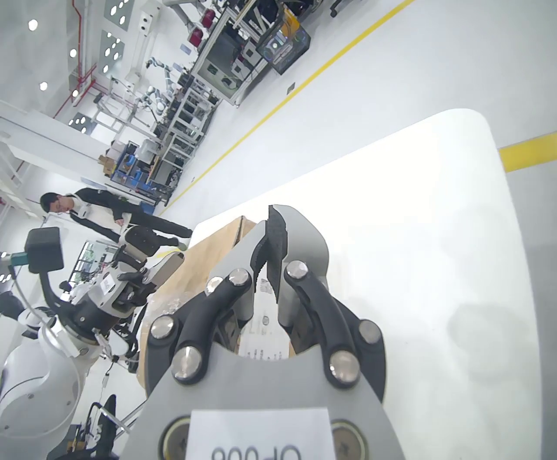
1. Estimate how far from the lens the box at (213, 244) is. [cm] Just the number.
31.3
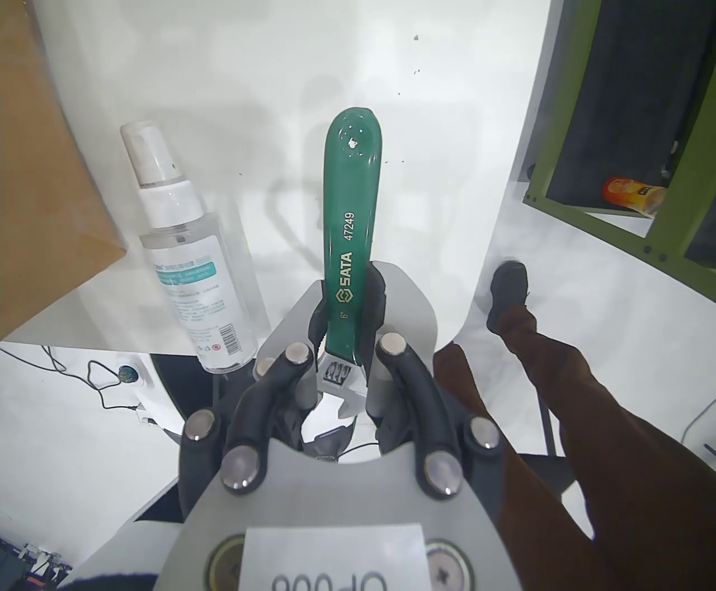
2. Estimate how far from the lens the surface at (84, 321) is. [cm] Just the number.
20.1
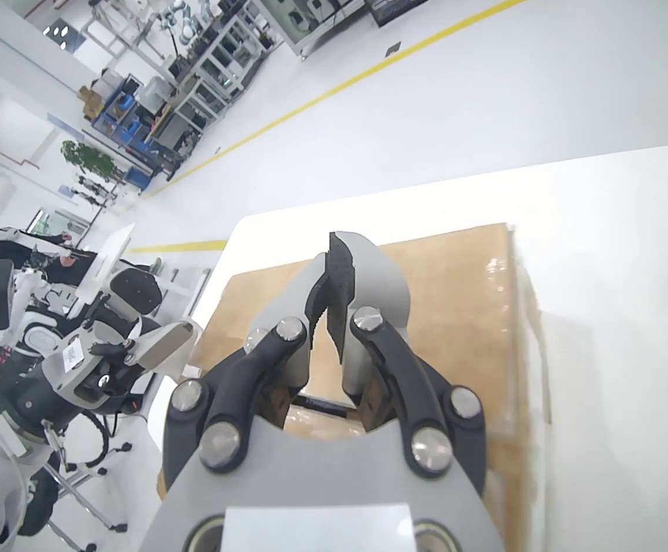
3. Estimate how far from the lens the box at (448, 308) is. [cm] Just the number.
16.3
